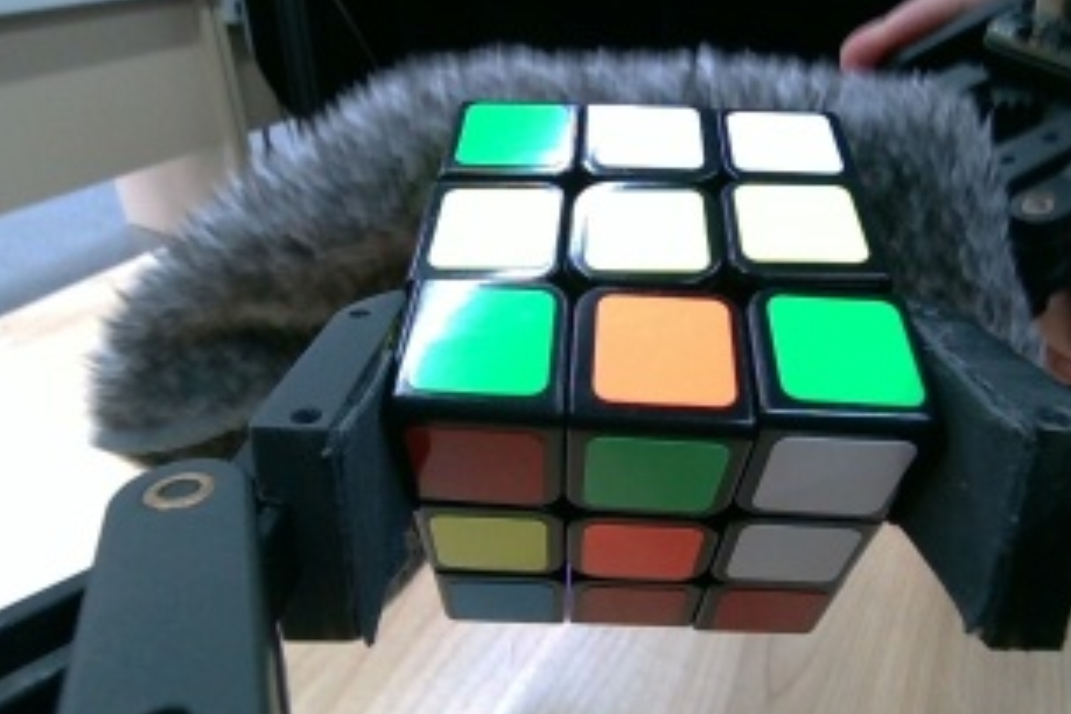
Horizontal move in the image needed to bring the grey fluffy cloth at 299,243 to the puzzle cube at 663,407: right.
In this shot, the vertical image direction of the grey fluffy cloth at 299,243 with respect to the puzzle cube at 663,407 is up.
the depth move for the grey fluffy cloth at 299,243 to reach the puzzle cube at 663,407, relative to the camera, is closer
